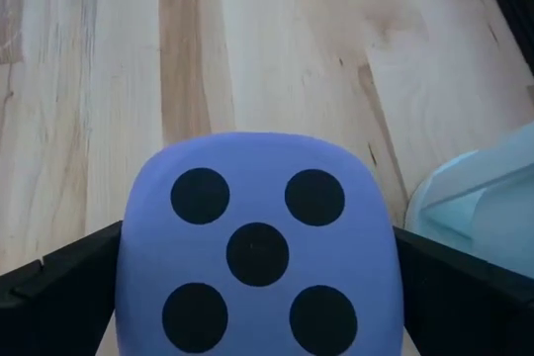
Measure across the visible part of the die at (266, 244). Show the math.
Real span ≈ 7.2 cm
Edges: (121, 244), (395, 244)
Apparent span = 395 - 121 = 274 px
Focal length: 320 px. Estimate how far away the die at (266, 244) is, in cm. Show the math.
Distance from the camera = focal length * real span / apparent span = 320 * 7.2 / 274 = 8.4 cm
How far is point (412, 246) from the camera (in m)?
0.085
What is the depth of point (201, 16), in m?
0.218
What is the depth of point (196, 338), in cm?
7.6
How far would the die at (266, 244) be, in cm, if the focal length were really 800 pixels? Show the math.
Distance from the camera = focal length * real span / apparent span = 800 * 7.2 / 274 = 21.0 cm
